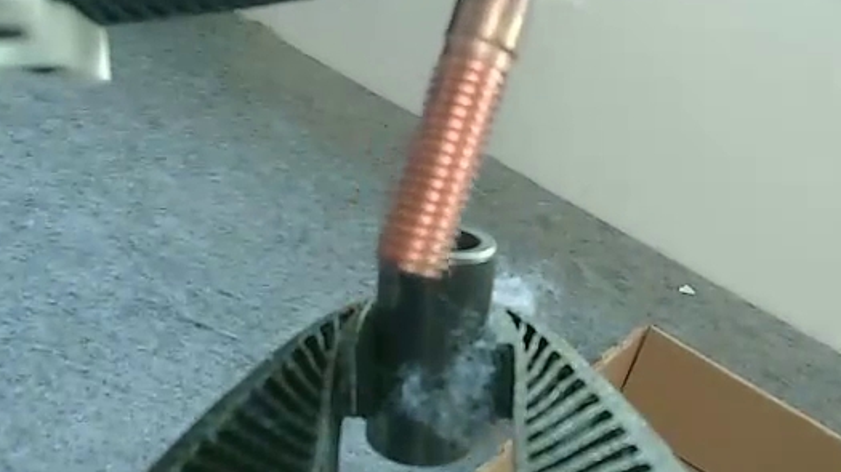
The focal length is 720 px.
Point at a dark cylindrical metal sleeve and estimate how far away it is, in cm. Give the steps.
Position in the image: (428, 343)
Endpoints: (362, 348), (495, 348)
Apparent size = 495 - 362 = 133 px
Actual size ~ 2.1 cm
Depth = focal length * actual size / apparent size = 720 * 2.1 / 133 = 11.4 cm
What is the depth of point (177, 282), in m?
0.346
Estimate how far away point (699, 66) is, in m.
0.454
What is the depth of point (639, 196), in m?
0.497
